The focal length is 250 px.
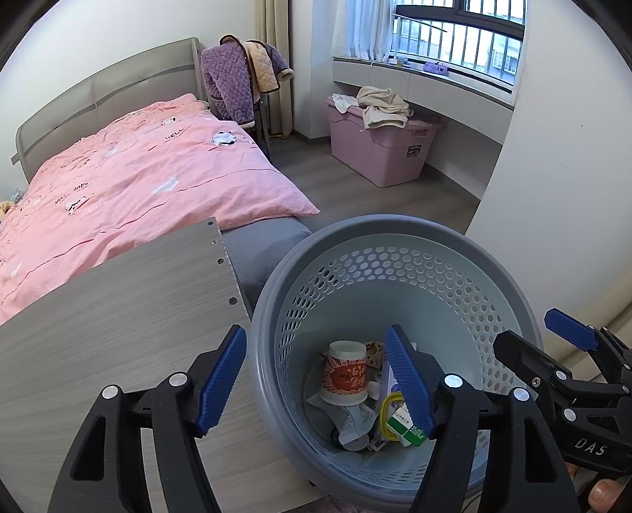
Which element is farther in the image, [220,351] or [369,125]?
[369,125]

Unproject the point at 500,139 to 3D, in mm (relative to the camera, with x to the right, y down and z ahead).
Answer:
(817, -540, 804)

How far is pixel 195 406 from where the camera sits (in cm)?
6.1

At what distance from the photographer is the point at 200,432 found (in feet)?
0.18

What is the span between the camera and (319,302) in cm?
27.6

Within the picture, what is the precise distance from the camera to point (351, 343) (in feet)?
1.12

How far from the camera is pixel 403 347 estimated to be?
0.09m

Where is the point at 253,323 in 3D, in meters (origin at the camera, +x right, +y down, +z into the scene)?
(-0.043, 0.046, 0.165)

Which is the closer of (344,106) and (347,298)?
(347,298)

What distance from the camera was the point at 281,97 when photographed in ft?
5.94

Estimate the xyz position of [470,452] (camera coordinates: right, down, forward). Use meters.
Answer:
(0.039, 0.049, 0.039)

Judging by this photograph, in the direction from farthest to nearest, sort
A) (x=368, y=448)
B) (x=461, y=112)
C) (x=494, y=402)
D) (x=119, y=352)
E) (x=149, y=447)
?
1. (x=461, y=112)
2. (x=368, y=448)
3. (x=119, y=352)
4. (x=149, y=447)
5. (x=494, y=402)

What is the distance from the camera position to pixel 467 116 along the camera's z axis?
89.7 cm

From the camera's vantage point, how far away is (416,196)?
1.47m

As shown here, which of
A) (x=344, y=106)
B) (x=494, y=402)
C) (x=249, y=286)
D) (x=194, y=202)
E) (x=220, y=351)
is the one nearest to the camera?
(x=494, y=402)

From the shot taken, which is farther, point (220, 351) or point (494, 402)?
point (220, 351)

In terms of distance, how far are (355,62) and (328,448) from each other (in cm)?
194.0

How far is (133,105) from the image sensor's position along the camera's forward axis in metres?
1.32

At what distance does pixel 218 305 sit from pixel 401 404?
261mm

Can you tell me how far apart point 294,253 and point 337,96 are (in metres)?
1.69

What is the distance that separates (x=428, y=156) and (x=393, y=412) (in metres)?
1.83

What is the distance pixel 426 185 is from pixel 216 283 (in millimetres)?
1672

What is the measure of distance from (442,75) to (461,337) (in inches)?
67.21
